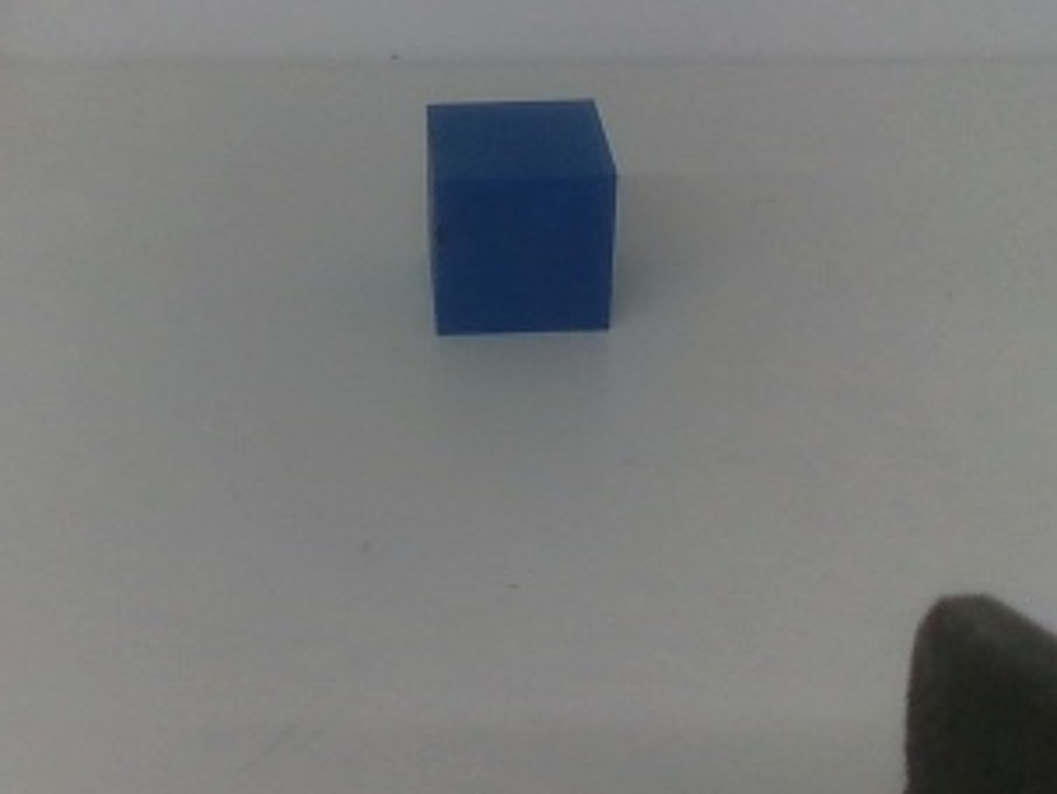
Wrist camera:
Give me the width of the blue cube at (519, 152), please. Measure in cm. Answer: 5.0 cm
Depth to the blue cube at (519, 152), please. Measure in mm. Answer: 438 mm
